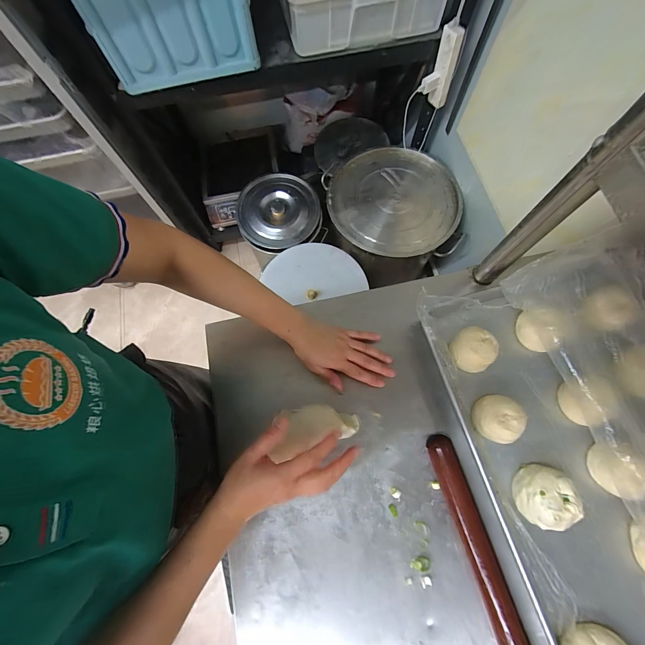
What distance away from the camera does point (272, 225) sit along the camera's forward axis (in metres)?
1.140

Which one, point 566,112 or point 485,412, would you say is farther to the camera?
point 566,112

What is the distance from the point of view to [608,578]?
41.6 centimetres

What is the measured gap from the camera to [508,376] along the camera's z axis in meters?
0.501

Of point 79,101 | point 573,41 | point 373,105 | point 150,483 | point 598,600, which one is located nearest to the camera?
point 150,483

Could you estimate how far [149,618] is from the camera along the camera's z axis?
0.910 feet

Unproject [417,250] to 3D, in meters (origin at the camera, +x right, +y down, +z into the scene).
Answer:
(0.325, -0.248, 1.027)

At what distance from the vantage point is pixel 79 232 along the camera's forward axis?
24.6 centimetres

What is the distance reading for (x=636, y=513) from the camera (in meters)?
0.415

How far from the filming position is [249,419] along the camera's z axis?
512 mm

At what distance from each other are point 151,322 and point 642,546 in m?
1.677

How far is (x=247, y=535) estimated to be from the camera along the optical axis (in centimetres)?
43.7

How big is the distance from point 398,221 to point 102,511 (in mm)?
1071

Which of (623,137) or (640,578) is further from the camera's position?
(640,578)

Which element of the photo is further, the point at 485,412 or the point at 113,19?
the point at 113,19

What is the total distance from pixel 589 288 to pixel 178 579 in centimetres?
70.3

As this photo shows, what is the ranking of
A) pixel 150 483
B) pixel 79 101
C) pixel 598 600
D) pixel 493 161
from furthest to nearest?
pixel 493 161 > pixel 79 101 > pixel 598 600 > pixel 150 483

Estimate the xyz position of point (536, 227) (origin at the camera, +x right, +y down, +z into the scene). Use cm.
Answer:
(28.4, -12.6, 39.7)

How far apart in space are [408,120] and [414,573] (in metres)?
1.305

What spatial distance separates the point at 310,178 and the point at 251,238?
0.387 meters

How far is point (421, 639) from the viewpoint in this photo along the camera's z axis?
0.401 m

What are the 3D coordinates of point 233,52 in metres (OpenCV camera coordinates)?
(-0.230, -0.702, 0.776)

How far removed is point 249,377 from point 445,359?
13.13 inches
